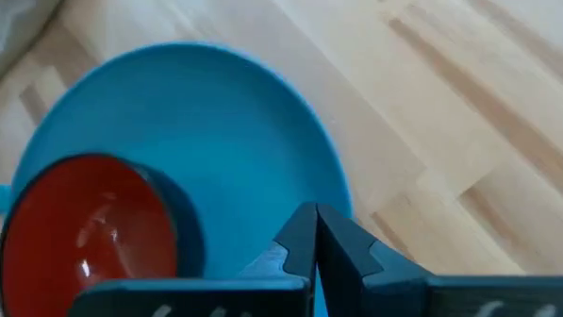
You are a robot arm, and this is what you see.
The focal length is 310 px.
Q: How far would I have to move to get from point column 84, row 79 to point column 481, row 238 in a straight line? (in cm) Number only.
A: 30.6
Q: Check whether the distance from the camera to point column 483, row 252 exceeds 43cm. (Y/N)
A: N
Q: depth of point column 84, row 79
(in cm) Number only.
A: 24.7
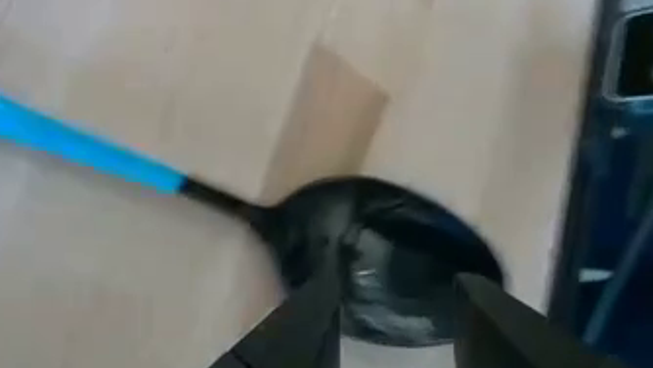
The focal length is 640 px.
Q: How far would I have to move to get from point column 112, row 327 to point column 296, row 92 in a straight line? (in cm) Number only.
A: 7.2
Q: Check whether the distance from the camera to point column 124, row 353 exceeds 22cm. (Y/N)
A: N
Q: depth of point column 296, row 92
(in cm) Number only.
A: 16.4
